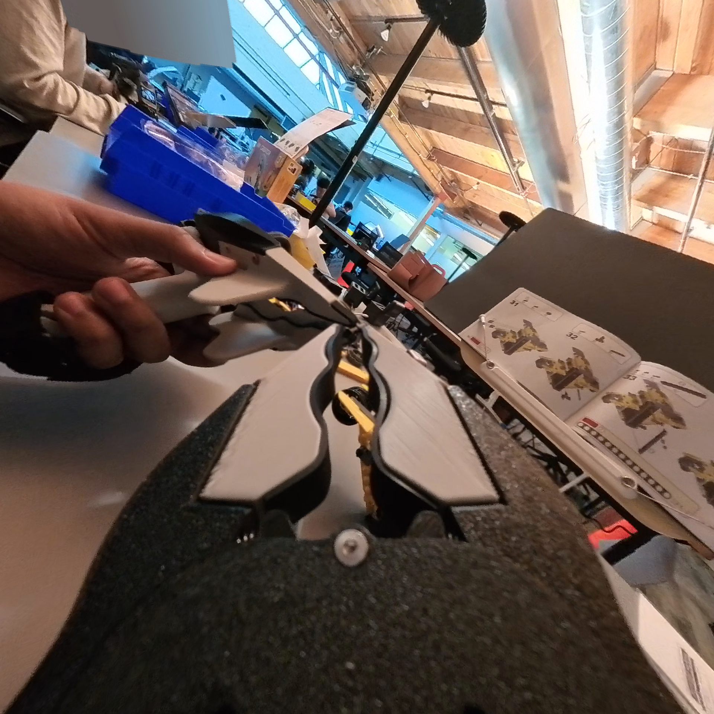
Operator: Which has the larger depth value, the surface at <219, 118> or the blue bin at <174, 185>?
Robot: The surface at <219, 118>
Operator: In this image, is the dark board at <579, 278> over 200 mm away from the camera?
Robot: Yep
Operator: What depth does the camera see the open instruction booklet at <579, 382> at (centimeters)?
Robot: 37.8 cm
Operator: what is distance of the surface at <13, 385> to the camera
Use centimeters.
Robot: 16.6 cm
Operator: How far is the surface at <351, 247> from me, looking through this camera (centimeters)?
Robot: 265.0 cm
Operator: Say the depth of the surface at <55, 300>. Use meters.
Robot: 0.138 m
